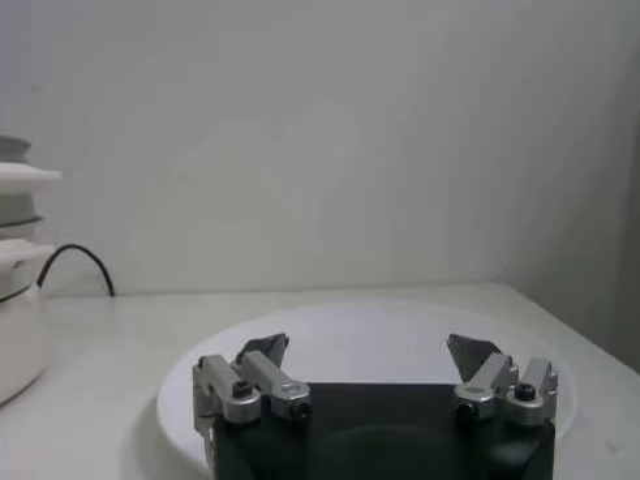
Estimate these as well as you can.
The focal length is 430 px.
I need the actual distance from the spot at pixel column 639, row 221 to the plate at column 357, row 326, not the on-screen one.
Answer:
51.1 cm
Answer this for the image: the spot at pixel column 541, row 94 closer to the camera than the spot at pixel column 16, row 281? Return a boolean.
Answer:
false
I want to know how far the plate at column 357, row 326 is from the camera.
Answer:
48.5 cm
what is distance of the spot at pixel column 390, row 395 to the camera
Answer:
15.4 cm
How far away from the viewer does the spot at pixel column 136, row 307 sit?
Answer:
63.7 cm
